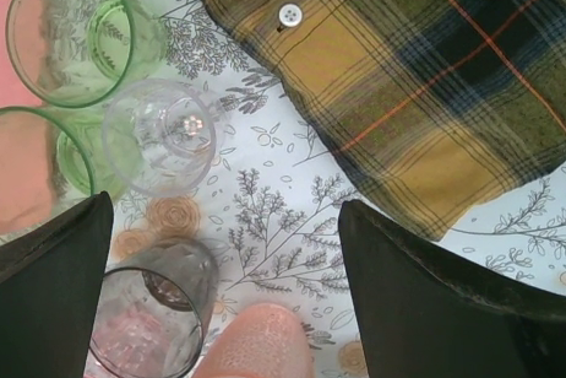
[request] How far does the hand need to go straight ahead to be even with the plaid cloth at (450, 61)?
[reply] 4.5 in
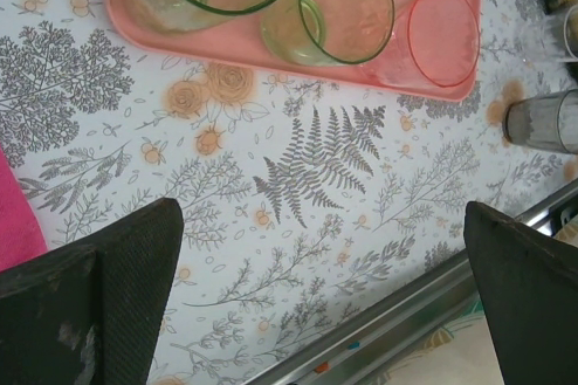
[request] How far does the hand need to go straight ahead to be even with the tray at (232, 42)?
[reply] 9.0 in
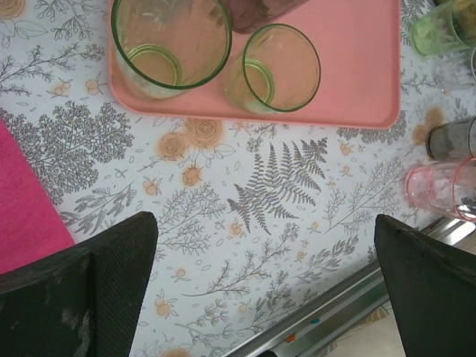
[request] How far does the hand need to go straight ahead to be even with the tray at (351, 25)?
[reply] 15.1 in
